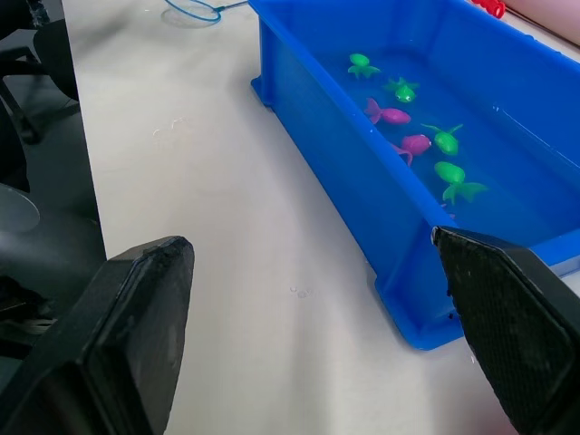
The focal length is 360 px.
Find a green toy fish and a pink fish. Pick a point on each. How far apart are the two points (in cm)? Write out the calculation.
Green toy fish: pixel (361, 63), depth ≈ 34.6 cm
Pink fish: pixel (391, 115), depth ≈ 30.2 cm
Gap in the image plane ≈ 6.4 cm
Depth gap = 34.6 - 30.2 = 4.4 cm
Straight-line distance = sqrt(gap in the image plane^2 + depth gap^2) = sqrt(6.4^2 + 4.4^2) = 7.8 cm
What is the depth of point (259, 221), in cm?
25.3
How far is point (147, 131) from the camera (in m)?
0.315
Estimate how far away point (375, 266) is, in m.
0.229
